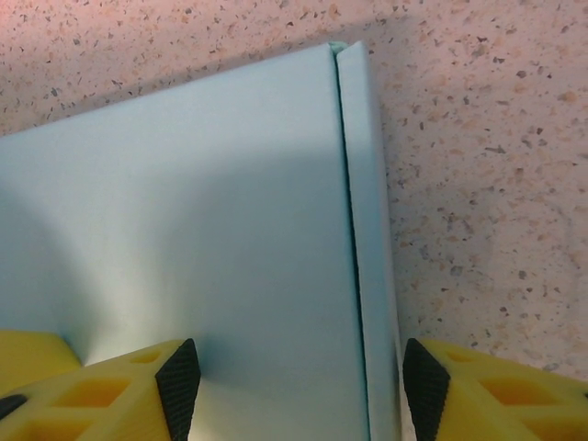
1. How far off is the paper box at 210,220 from the hand's fingertips? [centimeters] Reply in plain English.
That's about 4.2 cm.
